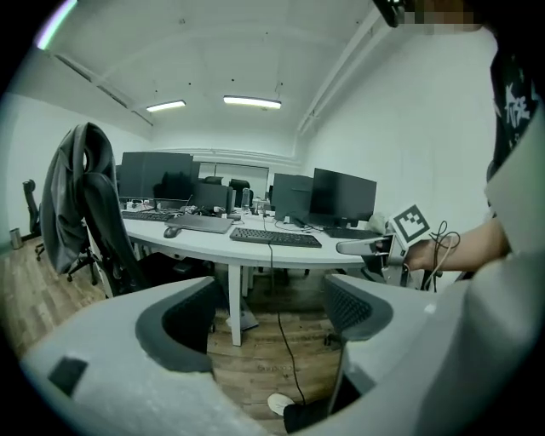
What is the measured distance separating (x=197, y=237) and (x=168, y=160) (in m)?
0.685

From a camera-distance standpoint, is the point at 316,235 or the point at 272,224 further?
the point at 272,224

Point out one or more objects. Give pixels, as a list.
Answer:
- grey jacket (67,205)
- white ceiling (212,51)
- black office chair (115,234)

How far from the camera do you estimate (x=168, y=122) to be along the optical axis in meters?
2.858

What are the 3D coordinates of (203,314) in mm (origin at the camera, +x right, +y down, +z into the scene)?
(-41, 59, 60)

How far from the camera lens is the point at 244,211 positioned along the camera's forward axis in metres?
1.332

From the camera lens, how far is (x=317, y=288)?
4.478ft

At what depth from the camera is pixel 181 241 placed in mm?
473

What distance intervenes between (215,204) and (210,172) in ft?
11.792

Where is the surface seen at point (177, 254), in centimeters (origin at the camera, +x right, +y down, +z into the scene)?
(-41.0, 16.5, 46.7)

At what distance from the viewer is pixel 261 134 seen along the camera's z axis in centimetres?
330.8

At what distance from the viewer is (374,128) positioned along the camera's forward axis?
49.09 inches

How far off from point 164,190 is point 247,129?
3.348 metres

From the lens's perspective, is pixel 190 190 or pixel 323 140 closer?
pixel 190 190

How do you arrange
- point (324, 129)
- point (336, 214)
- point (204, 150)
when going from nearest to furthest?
point (336, 214) < point (324, 129) < point (204, 150)

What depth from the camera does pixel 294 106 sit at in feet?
9.241

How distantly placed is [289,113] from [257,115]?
0.911 m

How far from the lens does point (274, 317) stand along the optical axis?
0.940 m
